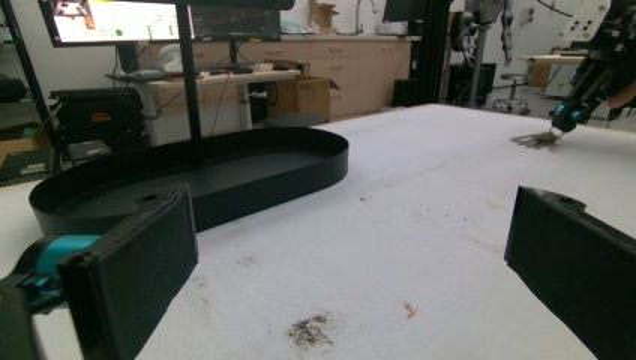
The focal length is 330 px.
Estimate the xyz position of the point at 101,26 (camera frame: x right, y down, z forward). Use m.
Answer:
(-0.924, -0.655, 1.374)

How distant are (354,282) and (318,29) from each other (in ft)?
10.36

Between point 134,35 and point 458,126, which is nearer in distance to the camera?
point 458,126

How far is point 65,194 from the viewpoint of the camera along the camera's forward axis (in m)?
0.30

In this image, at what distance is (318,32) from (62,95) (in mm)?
2040

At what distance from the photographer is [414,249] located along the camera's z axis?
0.23 metres

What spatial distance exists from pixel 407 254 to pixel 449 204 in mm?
94

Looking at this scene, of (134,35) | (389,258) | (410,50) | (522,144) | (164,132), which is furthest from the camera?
(410,50)

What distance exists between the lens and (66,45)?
4.334 ft

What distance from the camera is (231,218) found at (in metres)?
0.27

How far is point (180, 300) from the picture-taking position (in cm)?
18.5

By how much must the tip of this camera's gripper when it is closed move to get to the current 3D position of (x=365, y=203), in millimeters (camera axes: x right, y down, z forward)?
(33, 14, 183)

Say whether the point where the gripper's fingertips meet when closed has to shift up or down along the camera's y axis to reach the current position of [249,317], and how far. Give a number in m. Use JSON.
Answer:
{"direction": "down", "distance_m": 0.066}

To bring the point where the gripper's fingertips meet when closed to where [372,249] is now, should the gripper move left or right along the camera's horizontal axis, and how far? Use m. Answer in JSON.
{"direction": "right", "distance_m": 0.029}

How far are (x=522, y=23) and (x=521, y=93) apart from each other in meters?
0.89

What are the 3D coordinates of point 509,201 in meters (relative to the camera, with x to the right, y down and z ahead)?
(0.176, 0.020, 0.297)

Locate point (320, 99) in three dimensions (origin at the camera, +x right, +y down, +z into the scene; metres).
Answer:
(0.015, -0.580, 2.352)

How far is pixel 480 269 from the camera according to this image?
0.21m

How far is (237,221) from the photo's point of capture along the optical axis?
267 mm

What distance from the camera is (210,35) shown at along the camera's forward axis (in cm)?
175.5

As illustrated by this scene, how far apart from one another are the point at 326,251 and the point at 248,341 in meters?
0.09

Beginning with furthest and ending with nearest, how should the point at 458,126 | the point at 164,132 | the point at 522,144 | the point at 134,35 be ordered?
the point at 164,132 > the point at 134,35 > the point at 458,126 > the point at 522,144

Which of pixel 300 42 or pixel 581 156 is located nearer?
pixel 581 156

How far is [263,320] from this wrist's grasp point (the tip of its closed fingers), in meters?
0.10

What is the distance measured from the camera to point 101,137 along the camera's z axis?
218.8cm

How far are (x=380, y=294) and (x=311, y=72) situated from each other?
2.86 m

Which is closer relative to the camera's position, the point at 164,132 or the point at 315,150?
the point at 315,150
